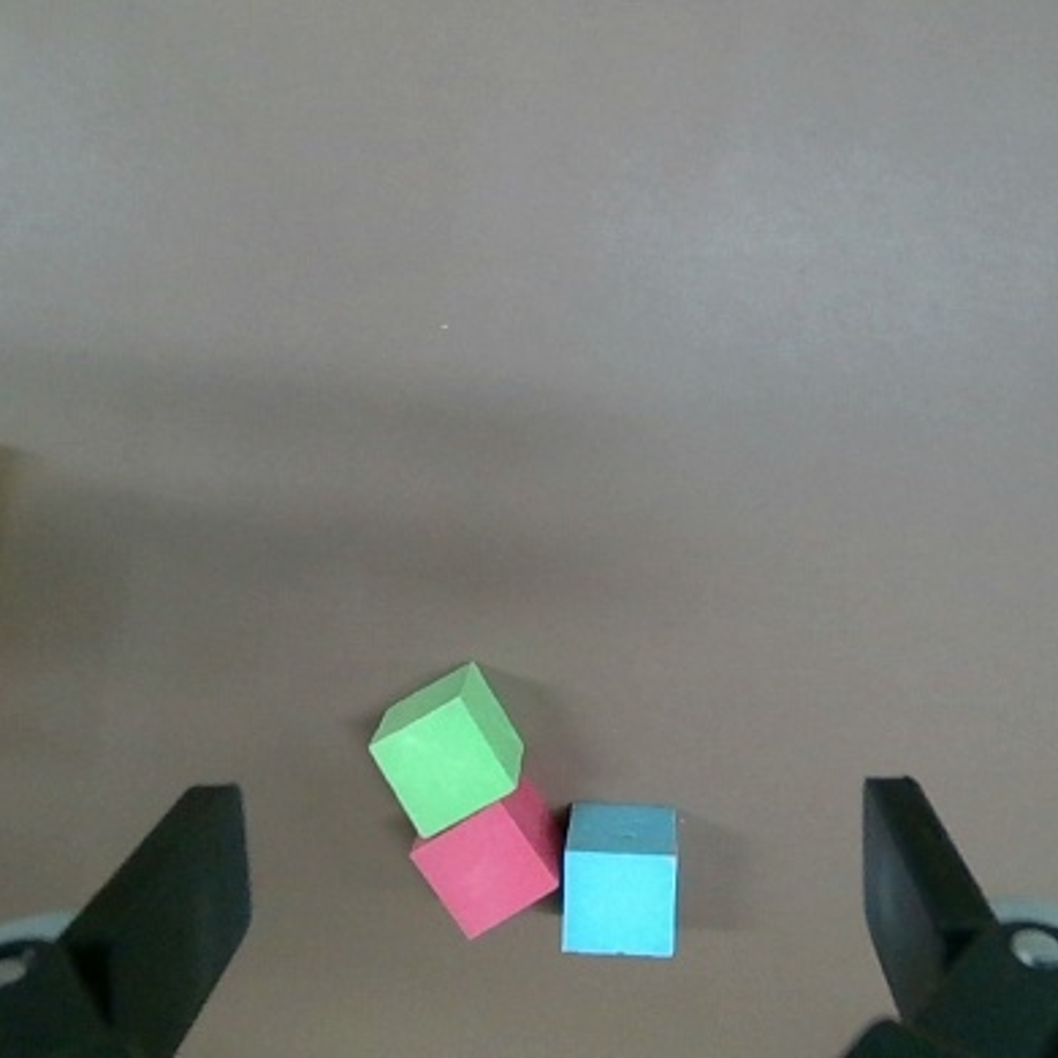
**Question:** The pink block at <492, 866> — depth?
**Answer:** 0.57 m.

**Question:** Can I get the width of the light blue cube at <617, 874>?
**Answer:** 0.06 m.

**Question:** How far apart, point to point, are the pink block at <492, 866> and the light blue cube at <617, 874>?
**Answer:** 0.07 m.

